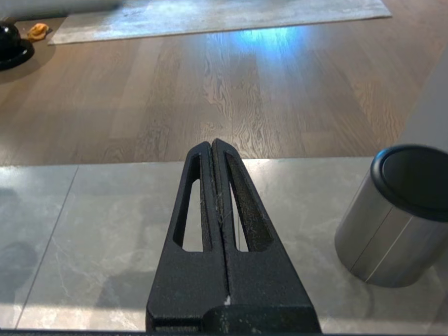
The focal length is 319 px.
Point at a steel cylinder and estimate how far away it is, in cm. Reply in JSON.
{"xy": [407, 217], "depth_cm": 60.7}
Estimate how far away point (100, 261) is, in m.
0.915
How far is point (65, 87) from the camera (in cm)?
155.4
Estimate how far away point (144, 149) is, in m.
1.202
